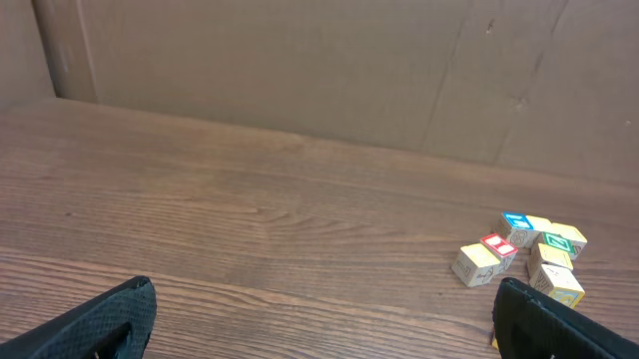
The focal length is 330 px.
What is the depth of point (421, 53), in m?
0.54
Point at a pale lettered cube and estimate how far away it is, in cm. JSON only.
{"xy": [475, 264], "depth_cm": 32.1}
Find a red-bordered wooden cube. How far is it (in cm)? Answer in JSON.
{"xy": [504, 250], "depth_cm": 34.4}
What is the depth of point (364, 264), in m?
0.34
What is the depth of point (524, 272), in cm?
36.2
